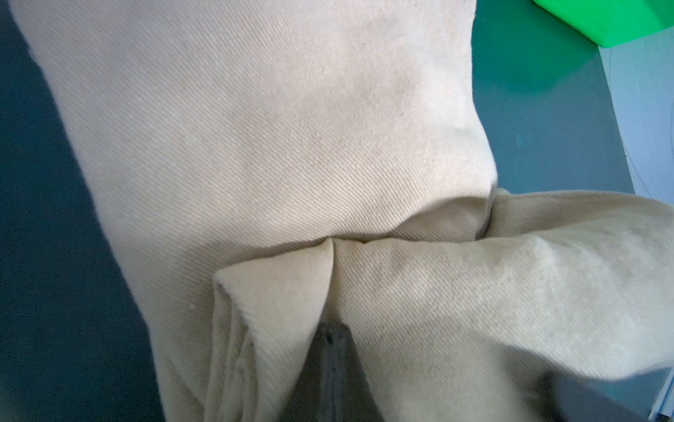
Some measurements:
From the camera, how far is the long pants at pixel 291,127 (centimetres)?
9 cm or so.
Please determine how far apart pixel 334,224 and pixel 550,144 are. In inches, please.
Estimated: 12 in.
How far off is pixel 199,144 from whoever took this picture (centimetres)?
Approximately 8 cm.
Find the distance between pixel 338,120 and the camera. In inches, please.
Maybe 4 in.
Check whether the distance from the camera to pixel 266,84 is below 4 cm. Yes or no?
No.
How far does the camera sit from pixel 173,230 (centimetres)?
I'd estimate 9 cm.
